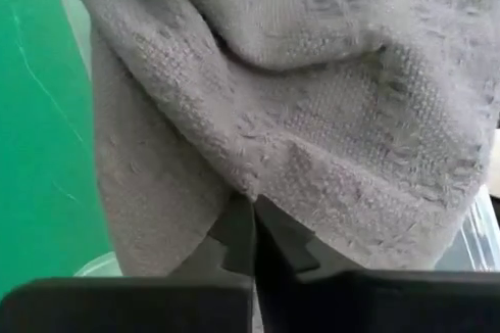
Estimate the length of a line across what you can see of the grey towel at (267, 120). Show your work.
Real size ≈ 14.3 cm
Edges: (95, 120), (498, 120)
Size in pixels = 498 − 95 = 403 px
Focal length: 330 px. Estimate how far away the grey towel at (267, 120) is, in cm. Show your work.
Distance = focal length × real size ÷ size in pixels = 330 × 14.3 ÷ 403 = 11.7 cm
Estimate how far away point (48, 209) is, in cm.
27.8
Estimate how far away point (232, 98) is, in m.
0.106
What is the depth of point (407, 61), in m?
0.106
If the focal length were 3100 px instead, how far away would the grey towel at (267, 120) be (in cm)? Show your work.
Distance = focal length × real size ÷ size in pixels = 3100 × 14.3 ÷ 403 = 110.0 cm
